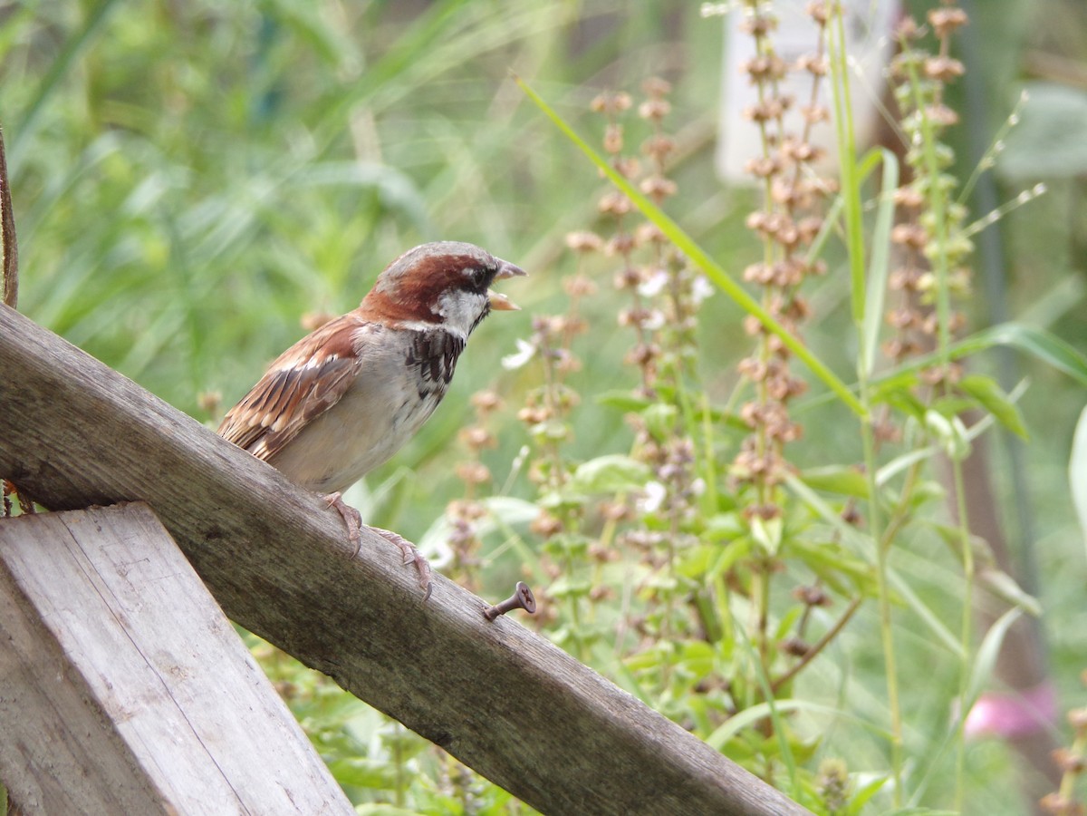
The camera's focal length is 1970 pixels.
Q: The spot at pixel [40, 487] is how far from the camera (mm)?
A: 342 millimetres
Q: camera to the tall green grass blade at [697, 254] distance pls
(in mm)
A: 427 millimetres
Q: From the camera, how far is the house sparrow (mm)?
A: 473 millimetres
Q: What distance separates the spot at pixel [672, 350] from the camera (mm)?
A: 490 millimetres
